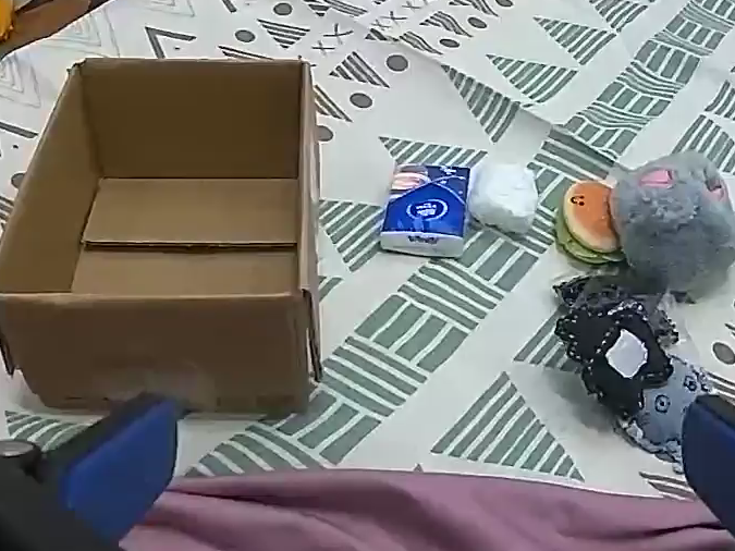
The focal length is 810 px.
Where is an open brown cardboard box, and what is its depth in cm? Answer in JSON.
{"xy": [164, 246], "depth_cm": 48.7}
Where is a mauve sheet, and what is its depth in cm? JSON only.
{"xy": [420, 529], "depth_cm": 36.9}
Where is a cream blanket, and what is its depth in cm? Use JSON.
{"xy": [551, 50], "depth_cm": 70.9}
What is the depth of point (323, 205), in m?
0.55
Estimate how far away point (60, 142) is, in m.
0.44
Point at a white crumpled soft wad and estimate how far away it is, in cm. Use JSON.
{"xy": [507, 197], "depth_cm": 52.2}
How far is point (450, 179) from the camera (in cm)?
53.9
